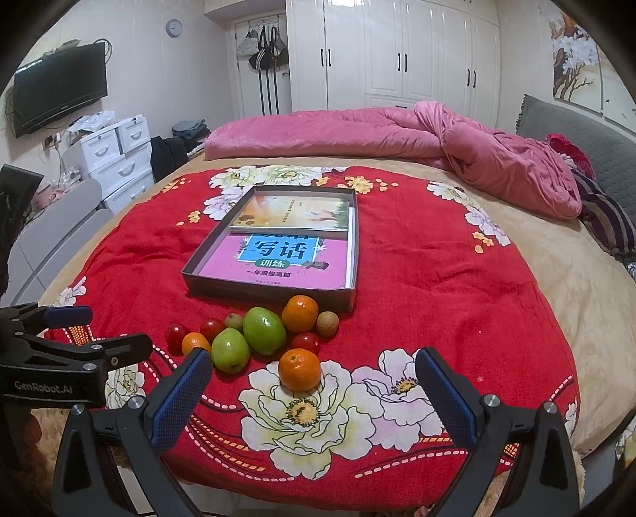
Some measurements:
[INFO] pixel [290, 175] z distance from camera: 0.60 m.
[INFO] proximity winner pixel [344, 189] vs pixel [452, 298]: Pixel [452, 298].
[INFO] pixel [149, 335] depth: 0.25 m.
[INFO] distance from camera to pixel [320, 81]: 1.98 m.
